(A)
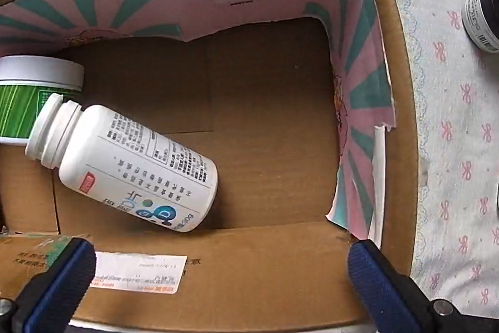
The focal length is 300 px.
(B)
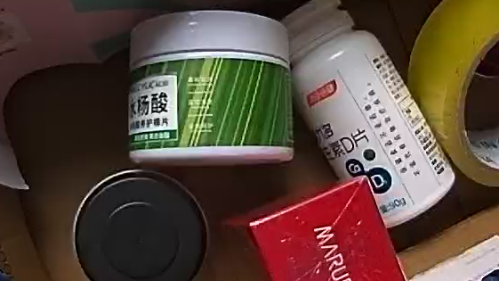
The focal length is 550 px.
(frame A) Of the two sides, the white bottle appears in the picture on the left.
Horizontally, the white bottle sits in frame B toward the right.
